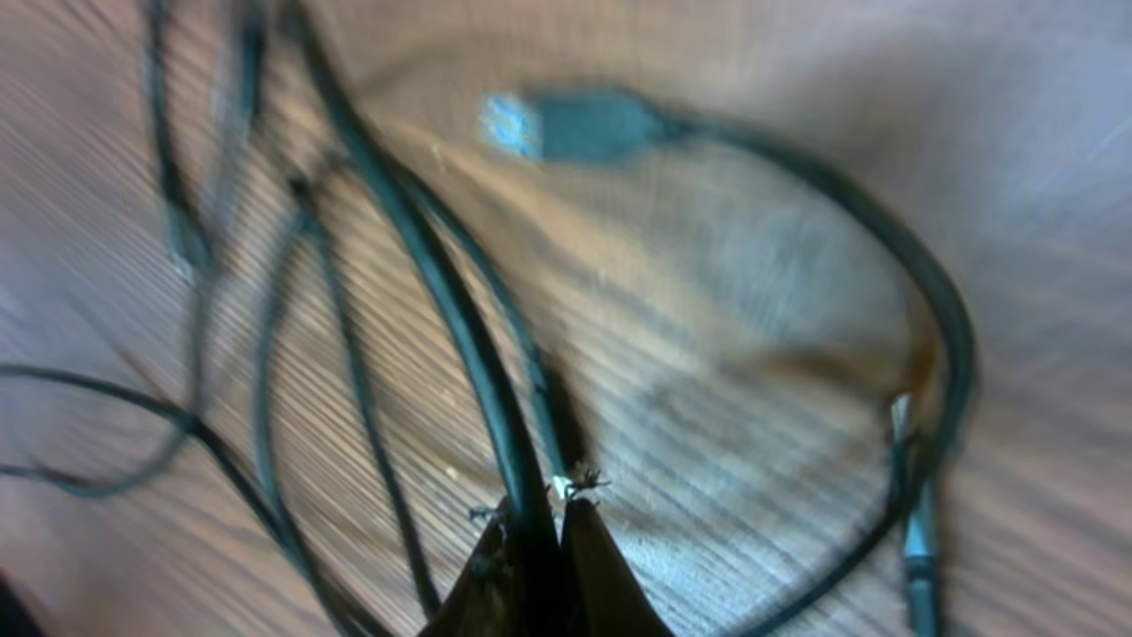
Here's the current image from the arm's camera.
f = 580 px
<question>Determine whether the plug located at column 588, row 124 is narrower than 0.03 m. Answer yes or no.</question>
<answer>yes</answer>
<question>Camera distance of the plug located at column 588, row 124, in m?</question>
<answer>0.130 m</answer>
